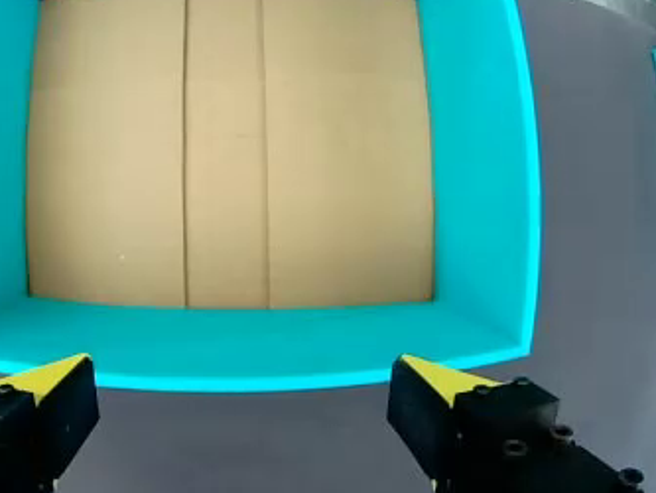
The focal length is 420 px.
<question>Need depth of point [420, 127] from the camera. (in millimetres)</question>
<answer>349 mm</answer>
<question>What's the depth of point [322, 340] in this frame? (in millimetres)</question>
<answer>267 mm</answer>
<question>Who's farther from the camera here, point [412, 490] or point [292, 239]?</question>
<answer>point [412, 490]</answer>
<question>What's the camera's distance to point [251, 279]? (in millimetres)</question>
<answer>330 mm</answer>
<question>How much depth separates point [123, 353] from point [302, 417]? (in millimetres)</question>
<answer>142 mm</answer>
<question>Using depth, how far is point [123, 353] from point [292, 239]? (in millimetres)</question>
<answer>163 mm</answer>
